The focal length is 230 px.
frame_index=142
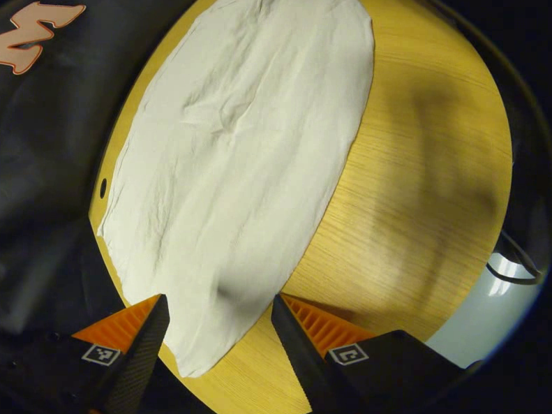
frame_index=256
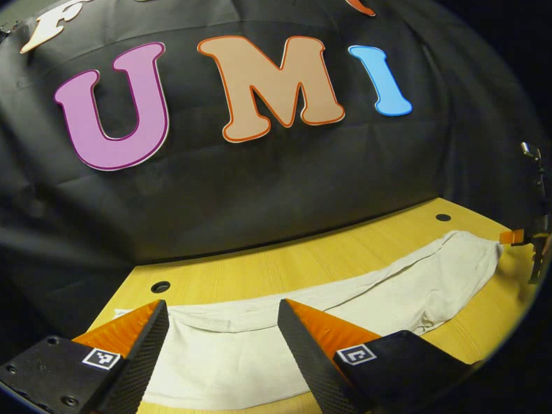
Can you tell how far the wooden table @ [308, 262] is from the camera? Depth: 51.7 cm.
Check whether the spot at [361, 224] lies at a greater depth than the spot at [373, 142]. yep
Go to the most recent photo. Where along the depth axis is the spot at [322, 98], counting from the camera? It's about 46.5 cm away.
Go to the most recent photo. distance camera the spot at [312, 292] I'd say 39.4 cm.
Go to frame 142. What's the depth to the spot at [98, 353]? It's 4.8 cm away.
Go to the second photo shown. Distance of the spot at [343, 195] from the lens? 57.9 cm from the camera.
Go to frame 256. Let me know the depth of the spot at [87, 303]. It's roughly 45.1 cm from the lens.
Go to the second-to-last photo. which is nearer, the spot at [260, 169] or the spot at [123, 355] The spot at [123, 355], I think.
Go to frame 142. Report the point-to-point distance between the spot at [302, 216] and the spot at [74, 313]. I get 77.0 cm.
